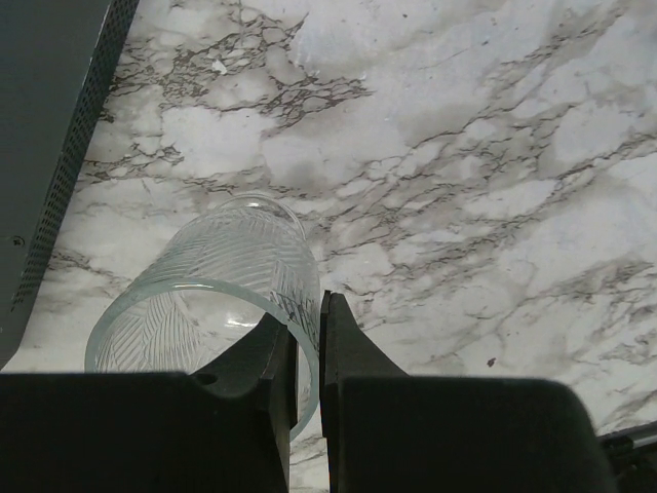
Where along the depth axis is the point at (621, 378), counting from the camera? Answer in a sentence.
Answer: In camera coordinates, the point at (621, 378) has a depth of 41.1 centimetres.
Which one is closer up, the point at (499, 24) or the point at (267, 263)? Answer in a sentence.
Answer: Weighing the point at (499, 24) against the point at (267, 263) for camera distance, the nearer is the point at (267, 263).
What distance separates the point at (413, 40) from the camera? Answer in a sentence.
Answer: The camera sees the point at (413, 40) at a depth of 24.5 centimetres.
